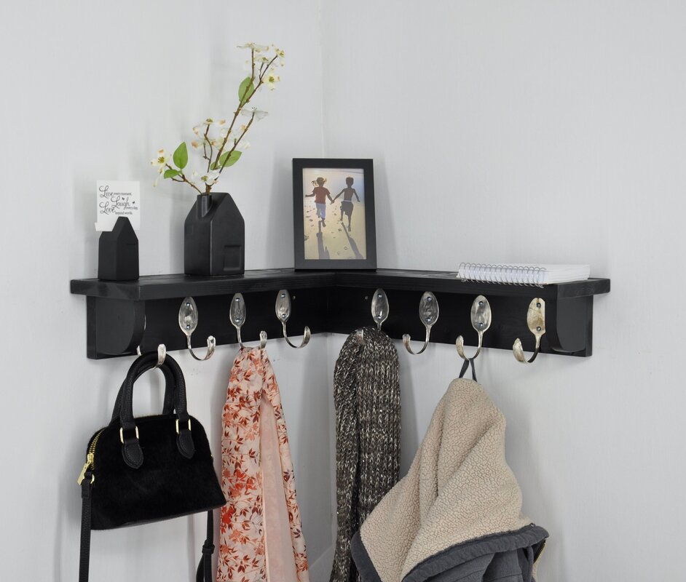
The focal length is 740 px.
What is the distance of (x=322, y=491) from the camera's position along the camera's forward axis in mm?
1507

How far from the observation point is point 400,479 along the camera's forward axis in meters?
1.36

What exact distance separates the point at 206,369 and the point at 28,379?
12.2 inches

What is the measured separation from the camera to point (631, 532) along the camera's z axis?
1096 mm

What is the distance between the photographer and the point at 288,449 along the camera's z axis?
1.29 meters

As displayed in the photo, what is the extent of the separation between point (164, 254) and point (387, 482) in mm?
545

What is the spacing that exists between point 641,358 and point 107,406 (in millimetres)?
809

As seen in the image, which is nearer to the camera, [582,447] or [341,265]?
[582,447]

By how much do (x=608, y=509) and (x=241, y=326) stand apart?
66 centimetres

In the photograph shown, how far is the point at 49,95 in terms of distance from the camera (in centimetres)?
108

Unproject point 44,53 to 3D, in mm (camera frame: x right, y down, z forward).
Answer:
(-430, -343, 1074)

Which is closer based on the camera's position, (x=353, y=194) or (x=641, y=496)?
(x=641, y=496)

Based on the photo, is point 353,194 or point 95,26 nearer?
point 95,26

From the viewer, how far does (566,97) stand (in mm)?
1137

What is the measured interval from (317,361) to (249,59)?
1.94 ft

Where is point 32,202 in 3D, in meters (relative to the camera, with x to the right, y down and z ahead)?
(-0.44, -0.13, 1.07)

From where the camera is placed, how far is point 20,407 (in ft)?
3.50

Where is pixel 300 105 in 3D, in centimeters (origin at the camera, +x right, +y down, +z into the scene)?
(-8, -36, 144)

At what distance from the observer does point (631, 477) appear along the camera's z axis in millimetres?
1090

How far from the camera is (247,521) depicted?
4.04ft

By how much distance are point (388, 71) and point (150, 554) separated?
3.10 feet
